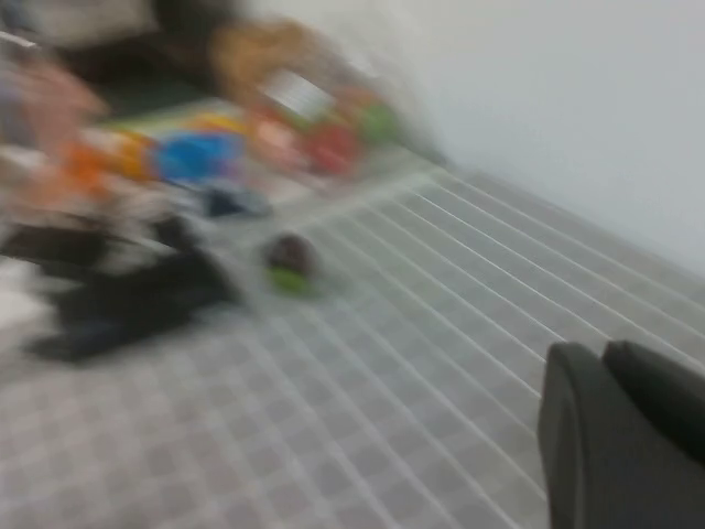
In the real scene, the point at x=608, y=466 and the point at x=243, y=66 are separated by 1001 mm, point to point.
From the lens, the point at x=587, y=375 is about 99 mm away.
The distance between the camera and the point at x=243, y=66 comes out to 1002 mm.
